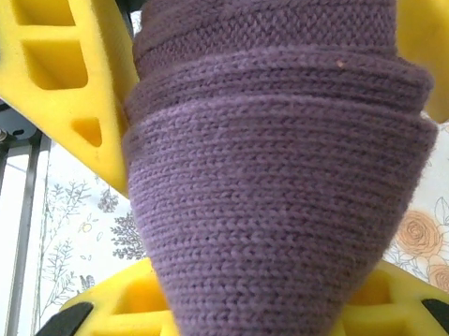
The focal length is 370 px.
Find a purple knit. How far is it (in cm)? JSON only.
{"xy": [280, 139], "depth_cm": 5.1}
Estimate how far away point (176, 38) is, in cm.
6.1
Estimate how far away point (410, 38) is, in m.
0.097
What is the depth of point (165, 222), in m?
0.056
